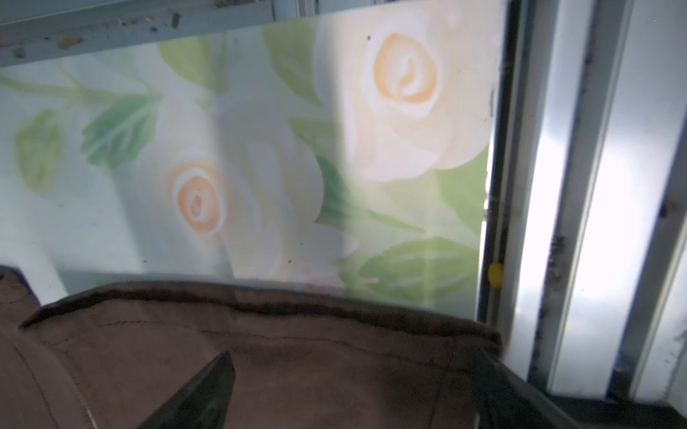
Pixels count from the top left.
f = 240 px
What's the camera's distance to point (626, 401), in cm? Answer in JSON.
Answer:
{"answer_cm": 8.6}
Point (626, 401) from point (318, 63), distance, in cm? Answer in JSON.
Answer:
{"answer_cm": 15.6}
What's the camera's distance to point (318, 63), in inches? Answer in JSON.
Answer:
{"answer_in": 3.3}
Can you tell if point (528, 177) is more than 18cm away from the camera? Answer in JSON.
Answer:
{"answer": false}
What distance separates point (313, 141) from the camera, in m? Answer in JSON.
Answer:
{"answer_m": 0.092}
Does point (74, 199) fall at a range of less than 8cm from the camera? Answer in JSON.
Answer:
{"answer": false}
